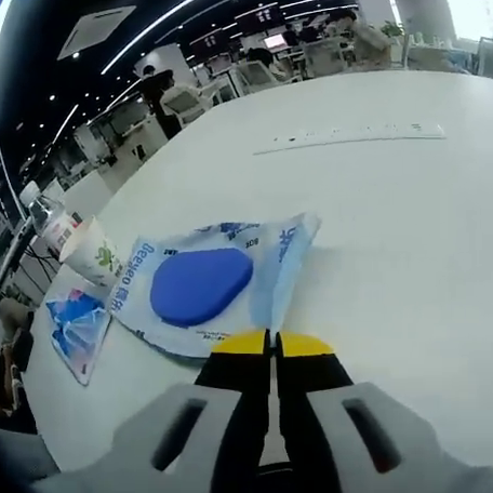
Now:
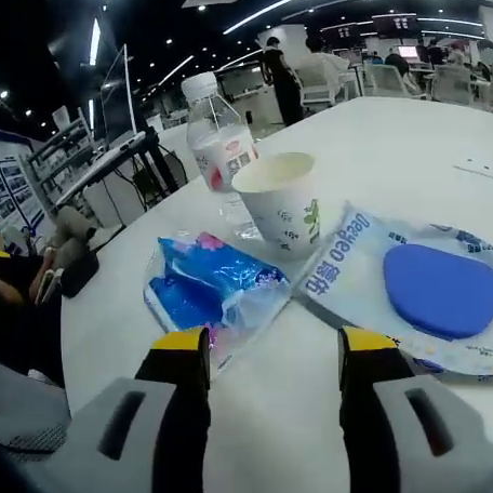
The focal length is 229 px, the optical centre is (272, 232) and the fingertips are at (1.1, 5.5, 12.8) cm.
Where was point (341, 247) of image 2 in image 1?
[129, 274]
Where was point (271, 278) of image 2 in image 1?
[100, 308]
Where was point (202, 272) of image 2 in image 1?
[70, 318]
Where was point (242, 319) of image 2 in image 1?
[83, 340]
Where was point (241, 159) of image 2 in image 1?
[65, 234]
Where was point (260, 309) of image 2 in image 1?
[92, 331]
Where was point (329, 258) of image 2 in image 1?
[122, 284]
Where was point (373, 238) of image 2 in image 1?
[153, 259]
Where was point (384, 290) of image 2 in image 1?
[149, 299]
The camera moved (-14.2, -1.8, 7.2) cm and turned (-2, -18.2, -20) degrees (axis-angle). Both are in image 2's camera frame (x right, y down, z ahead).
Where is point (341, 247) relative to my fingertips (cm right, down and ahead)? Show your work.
In image 1: (129, 274)
Lens distortion: too large to triangulate
Estimated depth: about 17.6 cm
Right of the camera = (x - centre x) * depth / focal length = (341 - 272) * 17.6 / 229 = 5.3 cm
Down from the camera = (y - centre y) * depth / focal length = (247 - 232) * 17.6 / 229 = 1.2 cm
Offset = (right, down, depth) - fingertips = (5.3, 1.2, 17.6) - (1.1, 5.5, 12.8) = (4.2, -4.3, 4.8) cm
Between the fingers? no
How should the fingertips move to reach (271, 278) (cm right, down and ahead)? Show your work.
In image 1: (100, 308)
Lens distortion: too large to triangulate
Estimated depth: about 17.4 cm
Right of the camera = (x - centre x) * depth / focal length = (271 - 272) * 17.4 / 229 = -0.1 cm
Down from the camera = (y - centre y) * depth / focal length = (278 - 232) * 17.4 / 229 = 3.5 cm
Offset = (right, down, depth) - fingertips = (-0.1, 3.5, 17.4) - (1.1, 5.5, 12.8) = (-1.2, -2.0, 4.6) cm
Between the fingers? no
